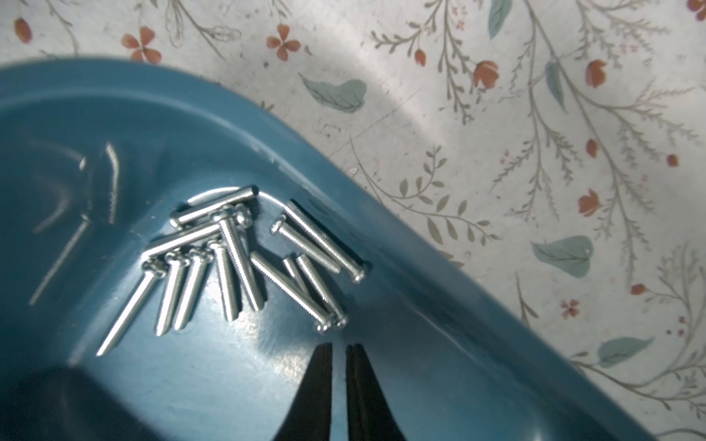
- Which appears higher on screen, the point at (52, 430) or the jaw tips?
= the jaw tips
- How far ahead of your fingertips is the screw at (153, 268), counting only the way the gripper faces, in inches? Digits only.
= 0.6
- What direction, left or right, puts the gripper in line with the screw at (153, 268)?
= left
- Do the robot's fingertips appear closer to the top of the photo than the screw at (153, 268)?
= no
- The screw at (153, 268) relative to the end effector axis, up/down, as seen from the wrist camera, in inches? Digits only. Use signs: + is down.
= -1.1
